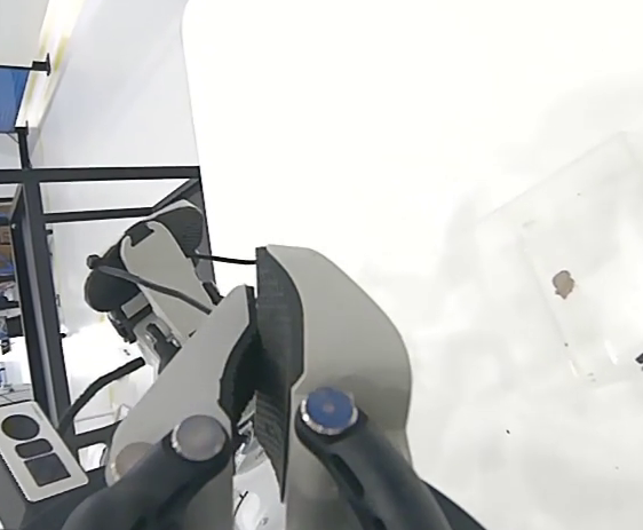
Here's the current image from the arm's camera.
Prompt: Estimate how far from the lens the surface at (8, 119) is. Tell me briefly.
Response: Approximately 3.68 meters.

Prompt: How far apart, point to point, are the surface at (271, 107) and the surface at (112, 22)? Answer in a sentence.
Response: My estimate is 2.46 meters.

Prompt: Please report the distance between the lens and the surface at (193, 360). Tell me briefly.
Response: About 0.10 meters from the camera.

